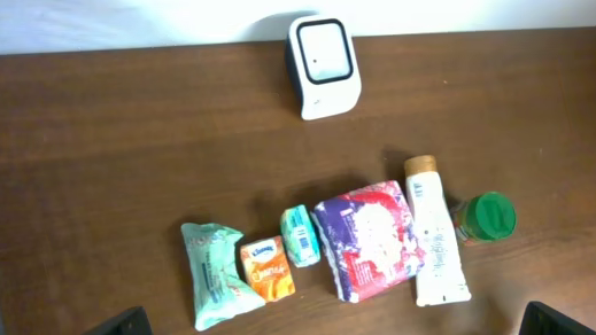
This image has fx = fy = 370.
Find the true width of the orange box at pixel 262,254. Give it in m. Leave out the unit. 0.052
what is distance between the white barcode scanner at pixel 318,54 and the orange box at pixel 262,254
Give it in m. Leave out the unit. 0.279
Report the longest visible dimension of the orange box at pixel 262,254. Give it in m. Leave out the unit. 0.076
